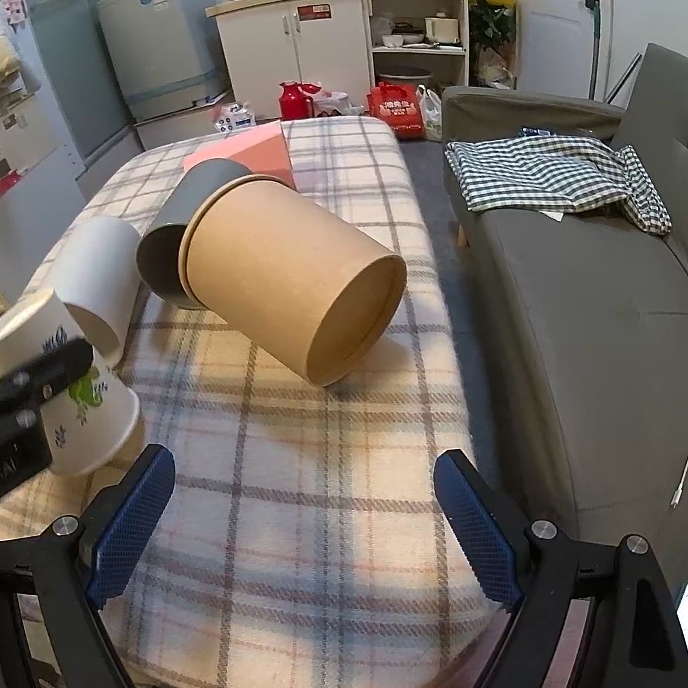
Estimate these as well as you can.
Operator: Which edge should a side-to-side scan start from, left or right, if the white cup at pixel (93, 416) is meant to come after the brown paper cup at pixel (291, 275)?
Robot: right
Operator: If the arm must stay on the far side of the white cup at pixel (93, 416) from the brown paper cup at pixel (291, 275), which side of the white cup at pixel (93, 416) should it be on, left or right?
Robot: left
